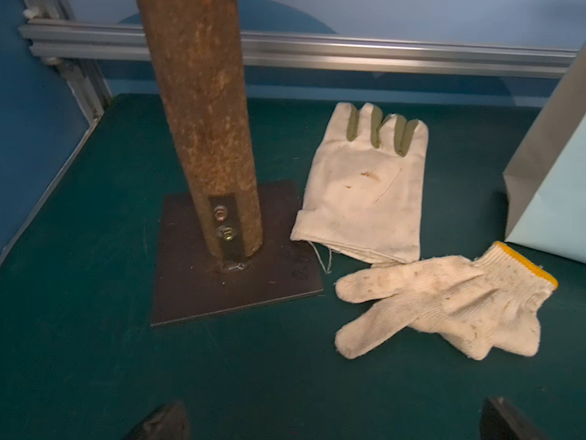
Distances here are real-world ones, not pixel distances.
Operator: What is the distance between the spot at pixel column 491, row 420 and the spot at pixel column 581, row 345, measured point to point?
Robot: 24.3 centimeters
Operator: From where the camera is, is the spot at pixel column 135, row 135 the more distant one compared to the spot at pixel column 112, row 257?
Robot: Yep
Operator: Depth-wise, which is further back, the spot at pixel column 543, row 321 or the spot at pixel column 491, row 420?
Robot: The spot at pixel column 543, row 321
Operator: What's the camera depth reading for the spot at pixel column 105, row 61?
Robot: 48.2 centimeters
Operator: How far back from the lens is the spot at pixel column 581, row 345?
Robot: 23.4 centimeters
Operator: From this vantage point, how far off is the spot at pixel column 95, row 190?
Robot: 37.0 centimeters
Operator: What is the direct line distance between the spot at pixel column 95, row 190 and the spot at pixel column 543, row 321?
Robot: 44.7 centimeters
